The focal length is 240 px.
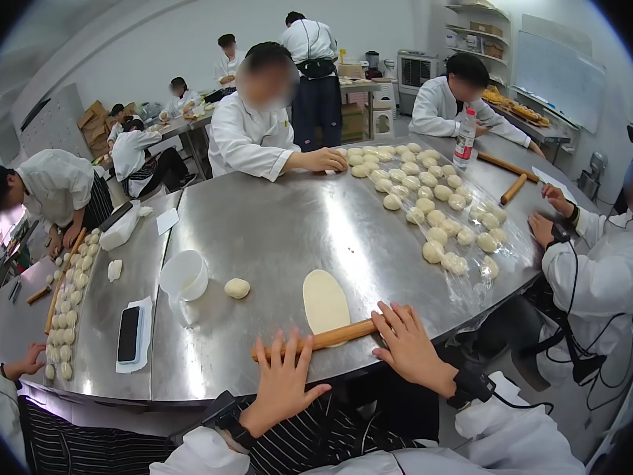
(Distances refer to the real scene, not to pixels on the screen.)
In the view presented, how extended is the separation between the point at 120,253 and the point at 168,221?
0.734 ft

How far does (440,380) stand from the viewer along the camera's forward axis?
28.6cm

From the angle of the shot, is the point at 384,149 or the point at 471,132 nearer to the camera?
the point at 471,132

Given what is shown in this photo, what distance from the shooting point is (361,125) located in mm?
2183

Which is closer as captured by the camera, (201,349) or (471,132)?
(201,349)

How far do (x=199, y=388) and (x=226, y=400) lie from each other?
0.12 m

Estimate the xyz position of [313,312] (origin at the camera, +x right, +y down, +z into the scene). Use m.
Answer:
(-0.006, 0.143, 0.447)

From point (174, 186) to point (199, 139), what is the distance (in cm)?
81.9

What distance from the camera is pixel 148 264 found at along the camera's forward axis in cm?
59.0

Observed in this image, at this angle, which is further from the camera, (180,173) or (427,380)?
(180,173)

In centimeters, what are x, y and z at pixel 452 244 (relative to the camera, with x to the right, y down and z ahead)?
(31.7, 1.5, 50.0)

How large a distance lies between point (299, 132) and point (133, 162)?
1.33m

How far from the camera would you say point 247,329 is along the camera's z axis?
0.43 metres

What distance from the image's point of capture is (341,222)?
0.61m

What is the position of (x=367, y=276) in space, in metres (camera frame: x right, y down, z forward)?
(0.104, 0.080, 0.486)

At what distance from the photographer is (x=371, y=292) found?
1.514ft

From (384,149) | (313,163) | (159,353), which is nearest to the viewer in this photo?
(159,353)

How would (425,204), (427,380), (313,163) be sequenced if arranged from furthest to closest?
(313,163) → (425,204) → (427,380)

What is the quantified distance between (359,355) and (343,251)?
9.28 inches

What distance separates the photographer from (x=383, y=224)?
0.59 m

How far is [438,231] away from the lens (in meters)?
0.52

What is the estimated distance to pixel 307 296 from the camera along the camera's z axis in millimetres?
474

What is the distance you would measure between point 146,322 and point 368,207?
0.65m
